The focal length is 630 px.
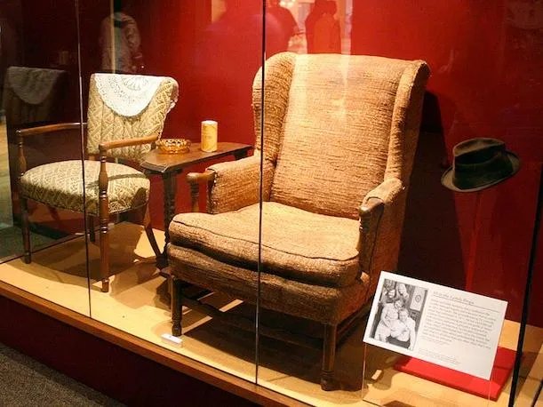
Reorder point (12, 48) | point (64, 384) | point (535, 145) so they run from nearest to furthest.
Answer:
point (535, 145) → point (64, 384) → point (12, 48)

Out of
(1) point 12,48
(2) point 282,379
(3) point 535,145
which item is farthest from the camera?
(1) point 12,48

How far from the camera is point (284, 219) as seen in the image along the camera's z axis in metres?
2.19

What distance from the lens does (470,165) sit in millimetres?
1724

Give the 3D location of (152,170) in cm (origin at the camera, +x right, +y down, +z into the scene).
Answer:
(-44, -12, 232)

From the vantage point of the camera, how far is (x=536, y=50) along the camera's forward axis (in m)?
1.58

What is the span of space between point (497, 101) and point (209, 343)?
3.89 ft

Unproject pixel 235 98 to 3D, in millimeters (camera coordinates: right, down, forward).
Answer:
(-146, -432, 2596)

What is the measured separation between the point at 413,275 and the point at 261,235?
0.48m

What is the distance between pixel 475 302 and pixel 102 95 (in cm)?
179

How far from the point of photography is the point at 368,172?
219 centimetres

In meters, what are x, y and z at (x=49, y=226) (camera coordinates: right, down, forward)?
(-1.00, 0.10, 2.86)

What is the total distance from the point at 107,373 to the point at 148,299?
34cm

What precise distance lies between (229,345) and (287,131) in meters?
0.81

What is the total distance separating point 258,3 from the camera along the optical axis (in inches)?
91.3

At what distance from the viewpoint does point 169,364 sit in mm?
2035

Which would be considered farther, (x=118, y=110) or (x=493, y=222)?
(x=118, y=110)

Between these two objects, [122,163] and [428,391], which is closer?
[428,391]

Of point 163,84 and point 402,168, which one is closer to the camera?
point 402,168

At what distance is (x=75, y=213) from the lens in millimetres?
2664

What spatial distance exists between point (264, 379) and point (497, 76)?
3.64ft

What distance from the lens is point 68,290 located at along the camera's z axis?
8.36 feet

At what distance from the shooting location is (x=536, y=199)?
1.60 metres
